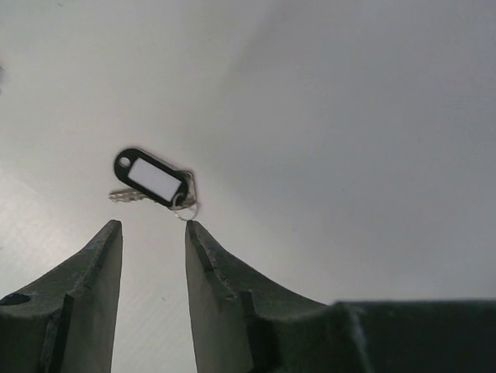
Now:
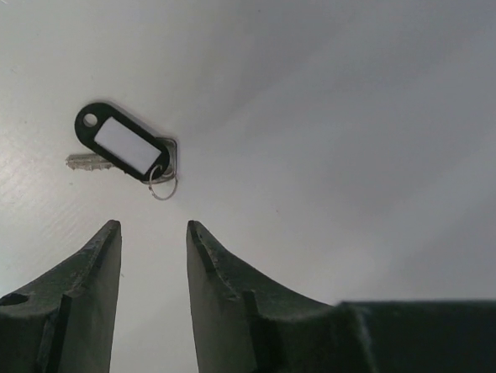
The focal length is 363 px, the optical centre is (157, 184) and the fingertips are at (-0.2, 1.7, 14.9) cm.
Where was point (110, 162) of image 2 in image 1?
[142, 194]
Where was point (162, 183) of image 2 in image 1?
[185, 208]
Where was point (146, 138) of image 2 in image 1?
[168, 172]
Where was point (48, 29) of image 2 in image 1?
[91, 101]
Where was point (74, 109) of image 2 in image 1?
[112, 156]
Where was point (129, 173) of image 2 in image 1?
[158, 201]
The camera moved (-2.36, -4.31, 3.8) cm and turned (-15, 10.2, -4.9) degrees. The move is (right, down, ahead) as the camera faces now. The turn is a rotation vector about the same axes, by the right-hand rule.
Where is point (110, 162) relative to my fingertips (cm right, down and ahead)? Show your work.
Match in image 1: (142, 194)
Lens distortion: small
Corrected for the turn = (142, 194) rotated by (15, -10.2, 4.9) degrees = (78, 92)
Disparity in y = 92 - 162 = -70 px
Pixels from centre = 92 - 184 = -92 px
Depth = (focal length · move down - pixels from centre · move ahead) / disparity = (363 · (-4.31) - (-92) · 3.8) / (-70) = (-1564.53 - (-349.6)) / (-70) = -1214.93 / (-70) = 17.4 cm
Right of the camera = (x - centre x) · depth / focal length = (110 - 157) · 17.4 / 363 = -2.3 cm
Down from the camera = (y - centre y) · depth / focal length = (162 - 184) · 17.4 / 363 = -1.1 cm
Offset = (right, down, depth) - fingertips = (-2.3, -1.1, 17.4) - (-0.2, 1.7, 14.9) = (-2.1, -2.8, 2.5) cm
Is that point where the fingertips would close? no
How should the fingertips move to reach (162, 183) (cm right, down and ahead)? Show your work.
Match in image 1: (185, 208)
Lens distortion: small
Corrected for the turn = (185, 208) rotated by (15, -10.2, 4.9) degrees = (122, 111)
Disparity in y = 111 - 183 = -72 px
Pixels from centre = 111 - 184 = -73 px
Depth = (focal length · move down - pixels from centre · move ahead) / disparity = (363 · (-4.31) - (-73) · 3.8) / (-72) = (-1564.53 - (-277.4)) / (-72) = -1287.13 / (-72) = 17.9 cm
Right of the camera = (x - centre x) · depth / focal length = (162 - 157) · 17.9 / 363 = 0.2 cm
Down from the camera = (y - centre y) · depth / focal length = (183 - 184) · 17.9 / 363 = 0.0 cm
Offset = (right, down, depth) - fingertips = (0.2, 0.0, 17.9) - (-0.2, 1.7, 14.9) = (0.4, -1.7, 3.0) cm
Is that point where the fingertips would close? no
